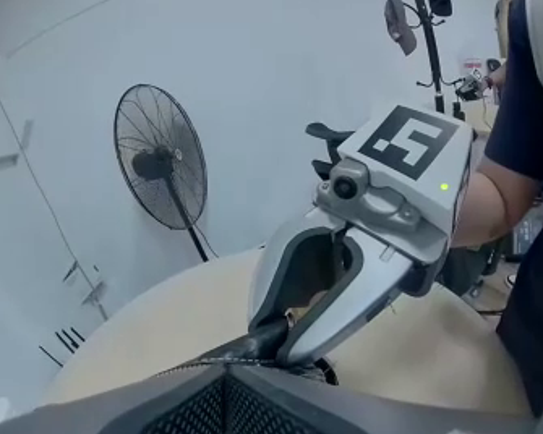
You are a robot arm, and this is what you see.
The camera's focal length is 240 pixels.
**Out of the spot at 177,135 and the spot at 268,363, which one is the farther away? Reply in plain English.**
Ranking the spot at 177,135 and the spot at 268,363 by depth, the farther comes out as the spot at 177,135.

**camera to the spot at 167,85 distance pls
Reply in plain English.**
In camera coordinates, the spot at 167,85 has a depth of 1292 mm.

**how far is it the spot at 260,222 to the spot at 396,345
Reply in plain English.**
The distance of the spot at 260,222 from the spot at 396,345 is about 1434 mm.

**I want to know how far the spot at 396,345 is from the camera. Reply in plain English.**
Measured from the camera, the spot at 396,345 is 369 mm away.

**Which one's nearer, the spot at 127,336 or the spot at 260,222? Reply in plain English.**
Weighing the spot at 127,336 against the spot at 260,222 for camera distance, the nearer is the spot at 127,336.

